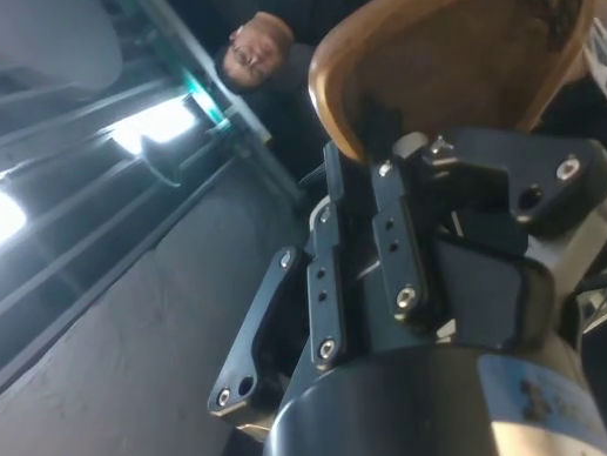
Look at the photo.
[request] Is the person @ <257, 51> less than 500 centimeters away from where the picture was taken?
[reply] Yes
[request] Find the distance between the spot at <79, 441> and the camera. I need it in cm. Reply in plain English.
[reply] That's 215 centimeters.
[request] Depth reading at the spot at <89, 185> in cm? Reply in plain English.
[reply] About 298 centimeters.
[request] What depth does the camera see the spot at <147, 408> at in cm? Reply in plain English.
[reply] Looks like 249 centimeters.
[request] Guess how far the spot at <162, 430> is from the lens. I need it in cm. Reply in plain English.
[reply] Maybe 249 centimeters.
